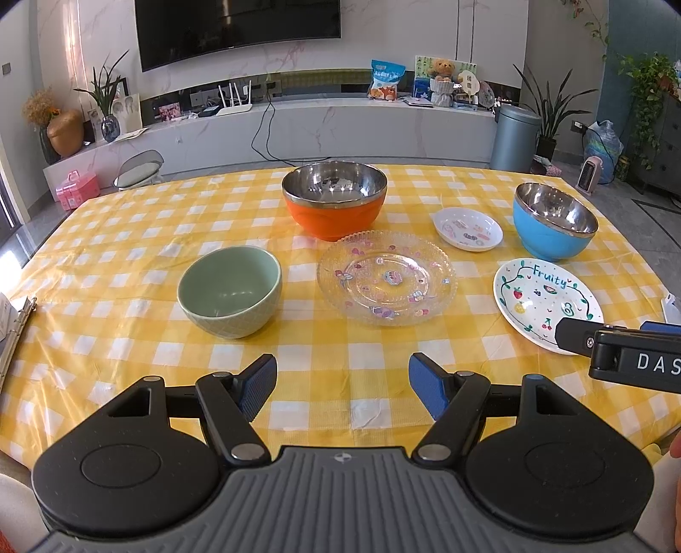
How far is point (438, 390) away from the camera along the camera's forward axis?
4.13 inches

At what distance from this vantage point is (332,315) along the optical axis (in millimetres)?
307

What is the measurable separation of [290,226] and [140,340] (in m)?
0.24

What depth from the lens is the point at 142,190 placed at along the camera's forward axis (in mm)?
559

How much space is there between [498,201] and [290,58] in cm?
162.7

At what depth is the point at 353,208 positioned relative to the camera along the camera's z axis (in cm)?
33.5

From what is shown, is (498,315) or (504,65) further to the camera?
(504,65)

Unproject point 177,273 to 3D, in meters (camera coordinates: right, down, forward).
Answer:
(-0.203, -0.014, 0.357)

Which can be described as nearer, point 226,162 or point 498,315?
point 498,315

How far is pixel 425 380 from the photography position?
4.68 inches

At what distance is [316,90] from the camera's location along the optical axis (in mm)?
1627

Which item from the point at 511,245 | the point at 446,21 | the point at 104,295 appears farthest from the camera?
the point at 446,21

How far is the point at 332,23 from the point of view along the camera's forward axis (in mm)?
1275

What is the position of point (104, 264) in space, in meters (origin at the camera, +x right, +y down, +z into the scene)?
(-0.352, -0.029, 0.376)

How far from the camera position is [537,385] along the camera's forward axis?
8.5cm

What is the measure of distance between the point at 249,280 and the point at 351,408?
157mm

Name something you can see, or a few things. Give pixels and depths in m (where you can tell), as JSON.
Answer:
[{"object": "grey bin", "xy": [513, 138], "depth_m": 1.391}, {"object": "blue steel-lined bowl", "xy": [553, 221]}, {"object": "ring binder", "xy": [15, 332]}, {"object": "folding chair", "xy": [138, 168], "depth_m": 1.239}, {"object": "orange steel-lined bowl", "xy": [334, 199]}, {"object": "green bowl", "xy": [230, 292], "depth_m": 0.303}]

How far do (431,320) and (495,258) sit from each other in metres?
0.14
